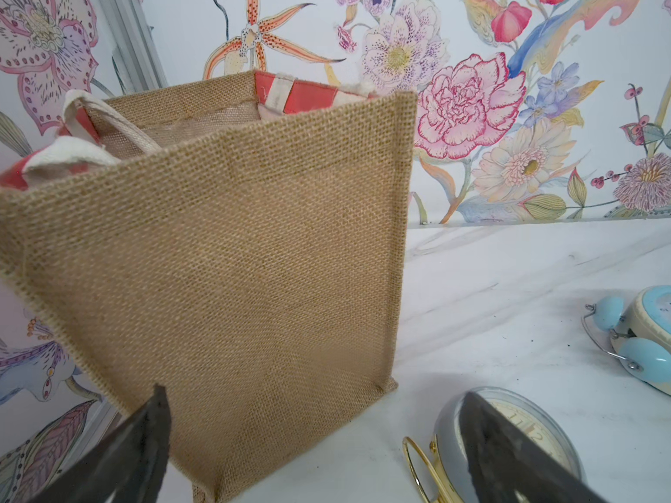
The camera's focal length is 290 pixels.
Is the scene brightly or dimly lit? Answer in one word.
Brightly
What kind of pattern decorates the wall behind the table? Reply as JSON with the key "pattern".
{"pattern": "floral"}
Which would the camera see as farther away: point column 403, row 375 or the grey round alarm clock at pixel column 449, row 438?
point column 403, row 375
How far does the camera sit from point column 251, row 109?
It's 315 mm away.
Is point column 461, row 129 located more distant from the camera compared to point column 288, row 93?
Yes.
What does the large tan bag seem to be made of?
It seems to be made of a coarse woven fabric such as burlap.
The canvas bag at pixel column 219, row 261 is how far from the camera?
That's 149 mm.
